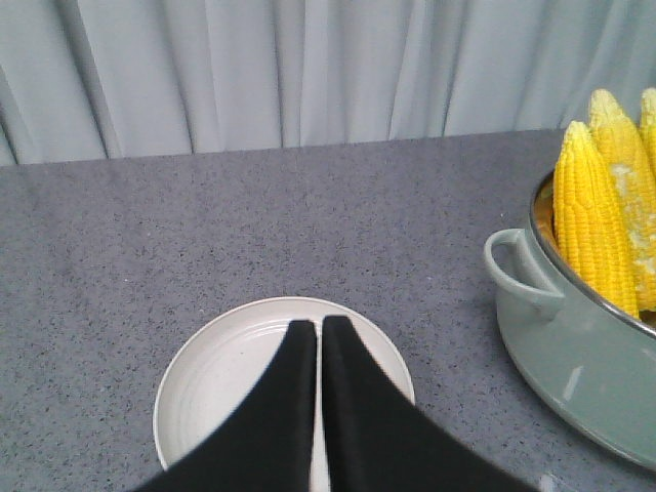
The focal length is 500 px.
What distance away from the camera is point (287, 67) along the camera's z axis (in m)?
0.683

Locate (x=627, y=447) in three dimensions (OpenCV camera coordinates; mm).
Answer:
(203, 146, 336)

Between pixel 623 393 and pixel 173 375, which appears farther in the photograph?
pixel 173 375

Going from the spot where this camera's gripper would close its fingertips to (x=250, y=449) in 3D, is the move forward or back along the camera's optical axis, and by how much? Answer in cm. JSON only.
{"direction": "back", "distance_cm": 5.2}

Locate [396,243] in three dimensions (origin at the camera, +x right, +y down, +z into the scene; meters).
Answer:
(0.088, 0.021, 0.563)

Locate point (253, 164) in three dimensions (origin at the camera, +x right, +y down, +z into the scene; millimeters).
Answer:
(-87, -82, 704)

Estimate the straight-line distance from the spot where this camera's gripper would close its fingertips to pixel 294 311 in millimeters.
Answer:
345

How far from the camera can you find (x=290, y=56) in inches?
26.55

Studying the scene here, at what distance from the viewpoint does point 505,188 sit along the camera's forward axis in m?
0.643

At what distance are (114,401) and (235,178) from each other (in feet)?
1.095

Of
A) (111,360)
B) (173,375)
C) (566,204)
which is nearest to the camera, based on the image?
(566,204)

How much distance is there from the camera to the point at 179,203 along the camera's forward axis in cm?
63.4

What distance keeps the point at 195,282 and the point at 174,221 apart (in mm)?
112

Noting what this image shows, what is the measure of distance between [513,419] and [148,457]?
0.277 metres

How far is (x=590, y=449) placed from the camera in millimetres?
377

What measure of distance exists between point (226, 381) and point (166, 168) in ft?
1.218

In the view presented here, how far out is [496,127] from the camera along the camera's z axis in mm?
756

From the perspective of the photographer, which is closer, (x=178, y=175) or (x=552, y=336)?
(x=552, y=336)

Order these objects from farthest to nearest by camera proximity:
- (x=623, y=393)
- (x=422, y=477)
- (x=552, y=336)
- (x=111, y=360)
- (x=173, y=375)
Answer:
(x=111, y=360) → (x=173, y=375) → (x=552, y=336) → (x=623, y=393) → (x=422, y=477)

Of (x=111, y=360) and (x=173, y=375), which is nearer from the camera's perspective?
(x=173, y=375)

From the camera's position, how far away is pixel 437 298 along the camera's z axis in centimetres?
49.8

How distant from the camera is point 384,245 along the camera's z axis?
562mm

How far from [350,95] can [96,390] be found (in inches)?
19.13

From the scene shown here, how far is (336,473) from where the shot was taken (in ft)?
0.263

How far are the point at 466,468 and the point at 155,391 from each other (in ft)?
1.340

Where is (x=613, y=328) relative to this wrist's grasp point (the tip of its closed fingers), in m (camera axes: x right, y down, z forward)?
(0.178, 0.033, 0.188)

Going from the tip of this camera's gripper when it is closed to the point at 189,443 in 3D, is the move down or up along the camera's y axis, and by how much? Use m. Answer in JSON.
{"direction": "down", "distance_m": 0.131}
